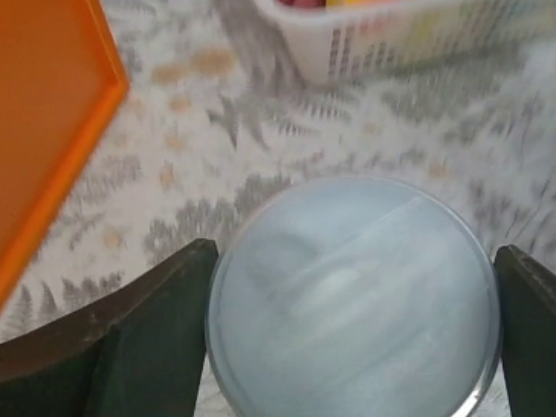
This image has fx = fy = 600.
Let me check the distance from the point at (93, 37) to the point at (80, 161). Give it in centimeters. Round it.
roughly 9 centimeters
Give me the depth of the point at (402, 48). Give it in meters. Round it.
roughly 0.48 meters
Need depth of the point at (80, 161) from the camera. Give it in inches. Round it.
roughly 19 inches
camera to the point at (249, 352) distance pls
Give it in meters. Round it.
roughly 0.13 meters
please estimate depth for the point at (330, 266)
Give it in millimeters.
roughly 133 millimeters
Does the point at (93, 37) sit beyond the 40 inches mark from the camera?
nope
